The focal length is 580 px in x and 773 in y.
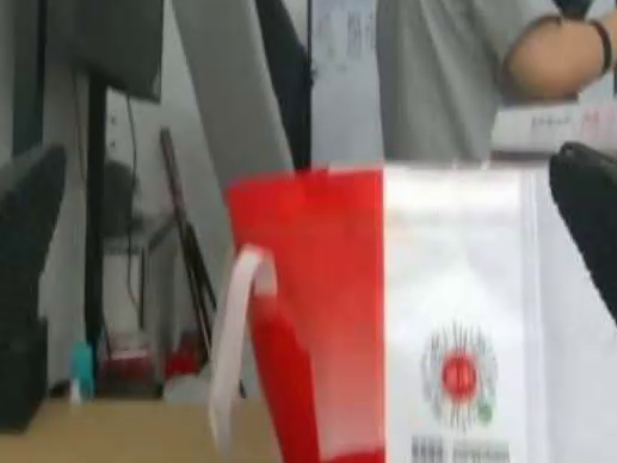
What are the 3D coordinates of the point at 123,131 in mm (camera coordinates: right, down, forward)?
(-912, -369, 2768)

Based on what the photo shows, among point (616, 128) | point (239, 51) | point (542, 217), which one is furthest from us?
point (239, 51)

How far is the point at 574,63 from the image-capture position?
947mm

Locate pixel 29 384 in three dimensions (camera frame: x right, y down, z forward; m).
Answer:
(-0.384, 0.159, 0.777)

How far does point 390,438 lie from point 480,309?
0.080 m

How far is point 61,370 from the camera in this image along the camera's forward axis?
1304 millimetres

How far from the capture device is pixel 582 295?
352 mm

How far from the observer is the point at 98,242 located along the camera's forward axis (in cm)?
147.6

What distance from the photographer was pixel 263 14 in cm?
171.4

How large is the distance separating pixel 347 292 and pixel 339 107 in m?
2.423

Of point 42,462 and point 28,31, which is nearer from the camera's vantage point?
point 42,462

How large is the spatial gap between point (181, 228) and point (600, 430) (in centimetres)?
260.1

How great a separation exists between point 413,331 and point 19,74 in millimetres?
830

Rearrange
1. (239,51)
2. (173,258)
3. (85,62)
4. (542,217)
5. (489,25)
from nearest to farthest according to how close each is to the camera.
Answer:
(542,217), (85,62), (489,25), (239,51), (173,258)

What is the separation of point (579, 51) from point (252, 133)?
1.068 metres

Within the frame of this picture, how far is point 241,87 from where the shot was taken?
1.790m

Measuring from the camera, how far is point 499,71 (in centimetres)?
102.4

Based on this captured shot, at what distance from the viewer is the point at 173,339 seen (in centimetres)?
303.8

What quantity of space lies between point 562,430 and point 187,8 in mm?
1774

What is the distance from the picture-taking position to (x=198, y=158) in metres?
2.985

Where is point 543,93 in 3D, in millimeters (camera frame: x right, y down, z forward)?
(391, -173, 970)

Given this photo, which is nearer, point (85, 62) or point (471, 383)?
point (471, 383)
